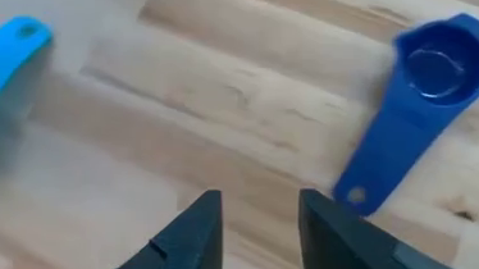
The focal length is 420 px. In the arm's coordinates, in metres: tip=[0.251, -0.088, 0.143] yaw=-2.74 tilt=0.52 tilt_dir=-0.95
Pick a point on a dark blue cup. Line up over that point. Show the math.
Dark blue cup: pixel (423, 96)
Going straight down, the gripper lands at: (271, 202)
Gap right in the picture ≈ 0.091 m
Gap up in the picture ≈ 0.063 m
Picture right, in the arm's axes = (cos(yaw), sin(yaw)) = (cos(-2.74), sin(-2.74)) = (-0.920, -0.391)
Picture up, in the arm's axes = (-sin(yaw), cos(yaw)) = (0.391, -0.920)
Move = gap right · picture right + gap up · picture up = 0.091 · (-0.920, -0.391) + 0.063 · (0.391, -0.920) = (-0.059, -0.094) m
New position = tip + move = (0.251, -0.088) + (-0.059, -0.094) = (0.192, -0.182) m
Distance to move = √((-0.059)² + (-0.094)²) = 0.111 m
Already lined up (within 0.02 m)? 0.111 ≥ 0.02, so no
